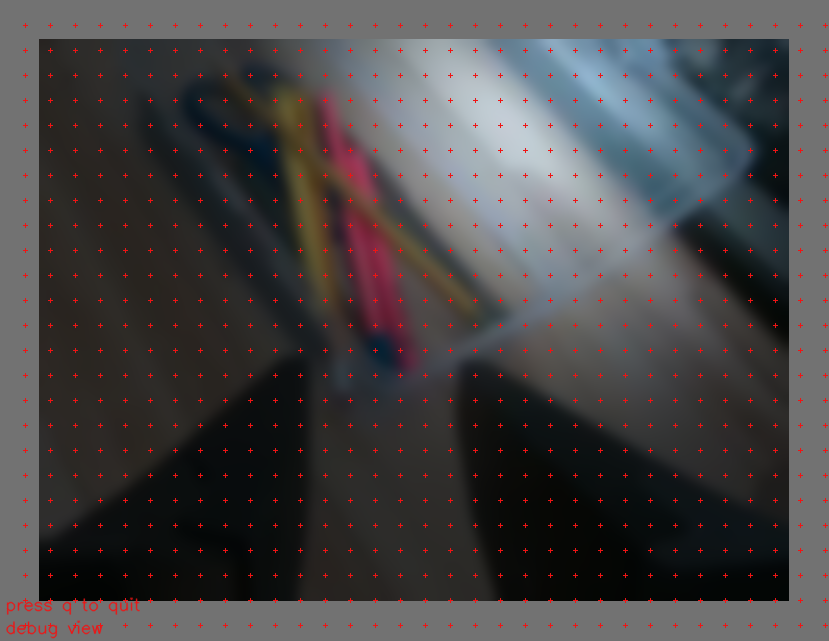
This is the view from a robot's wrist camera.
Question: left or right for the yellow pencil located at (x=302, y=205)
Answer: Left

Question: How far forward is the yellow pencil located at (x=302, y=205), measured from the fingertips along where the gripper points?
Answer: 235 mm

